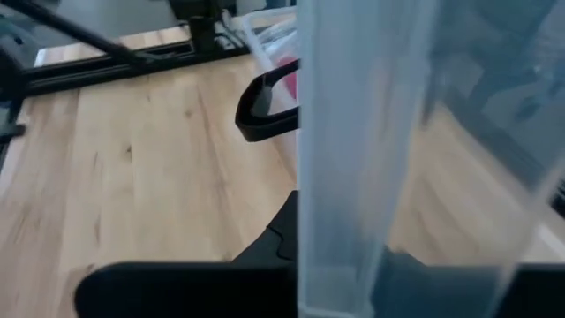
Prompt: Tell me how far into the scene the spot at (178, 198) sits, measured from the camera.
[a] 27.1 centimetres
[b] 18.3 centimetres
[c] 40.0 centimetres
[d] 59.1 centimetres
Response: c

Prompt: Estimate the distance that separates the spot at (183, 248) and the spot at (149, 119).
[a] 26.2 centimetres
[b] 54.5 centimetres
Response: a

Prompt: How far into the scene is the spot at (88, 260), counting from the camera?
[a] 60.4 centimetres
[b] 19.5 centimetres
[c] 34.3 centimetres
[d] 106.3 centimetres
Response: c

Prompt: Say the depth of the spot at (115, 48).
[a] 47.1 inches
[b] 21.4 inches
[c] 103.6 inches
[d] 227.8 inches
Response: b

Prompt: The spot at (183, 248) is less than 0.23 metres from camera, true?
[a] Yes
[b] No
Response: b

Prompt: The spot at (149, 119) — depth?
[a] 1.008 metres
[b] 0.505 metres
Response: b

